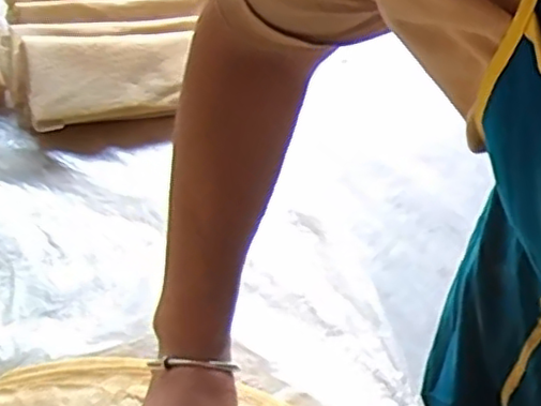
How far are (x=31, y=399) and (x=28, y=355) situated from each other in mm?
51

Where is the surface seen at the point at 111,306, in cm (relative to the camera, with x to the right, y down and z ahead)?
(-14.2, 9.3, 60.3)

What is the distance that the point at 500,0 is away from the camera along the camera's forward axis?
26.1cm

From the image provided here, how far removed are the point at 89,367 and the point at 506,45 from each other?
1.364ft

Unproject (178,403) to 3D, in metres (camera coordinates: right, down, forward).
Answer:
(-0.058, 0.126, 0.426)

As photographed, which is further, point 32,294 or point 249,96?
point 32,294

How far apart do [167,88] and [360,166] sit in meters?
1.159

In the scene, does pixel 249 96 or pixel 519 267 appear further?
pixel 519 267

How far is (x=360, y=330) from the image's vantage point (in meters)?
0.599

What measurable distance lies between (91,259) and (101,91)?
0.709 ft

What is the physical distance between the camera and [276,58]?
42.3 cm

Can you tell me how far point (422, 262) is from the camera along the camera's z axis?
170.1 centimetres

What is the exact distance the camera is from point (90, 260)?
0.644 meters

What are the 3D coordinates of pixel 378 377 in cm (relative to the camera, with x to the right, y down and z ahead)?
(8.8, 14.3, 56.7)

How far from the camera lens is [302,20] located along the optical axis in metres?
0.370

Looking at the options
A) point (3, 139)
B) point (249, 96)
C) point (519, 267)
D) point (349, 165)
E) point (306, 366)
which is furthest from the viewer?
point (349, 165)

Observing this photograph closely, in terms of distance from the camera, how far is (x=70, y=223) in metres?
0.679

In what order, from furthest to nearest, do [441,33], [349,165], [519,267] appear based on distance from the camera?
[349,165] > [519,267] > [441,33]

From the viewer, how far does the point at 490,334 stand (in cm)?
55.0

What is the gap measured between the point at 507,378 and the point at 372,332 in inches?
4.43

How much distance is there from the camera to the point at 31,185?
0.710 meters

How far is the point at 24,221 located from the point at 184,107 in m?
0.318

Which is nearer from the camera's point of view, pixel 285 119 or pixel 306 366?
pixel 285 119
